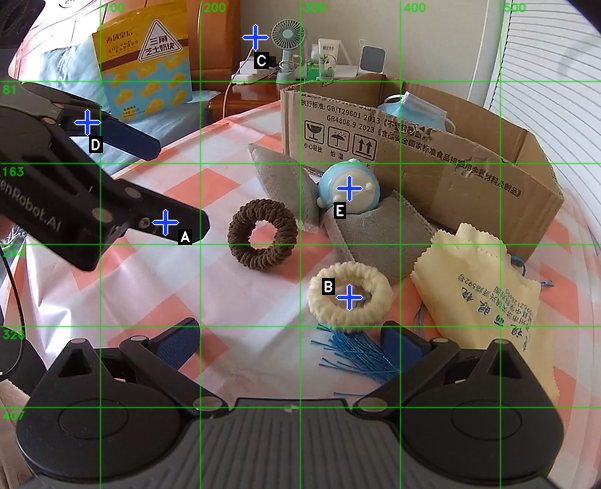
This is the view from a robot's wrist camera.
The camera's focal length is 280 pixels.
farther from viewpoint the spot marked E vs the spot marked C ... The spot marked C.
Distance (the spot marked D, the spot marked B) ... 20cm.
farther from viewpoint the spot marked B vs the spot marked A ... The spot marked B.
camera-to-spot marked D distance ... 13cm.
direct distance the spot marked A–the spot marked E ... 12cm.
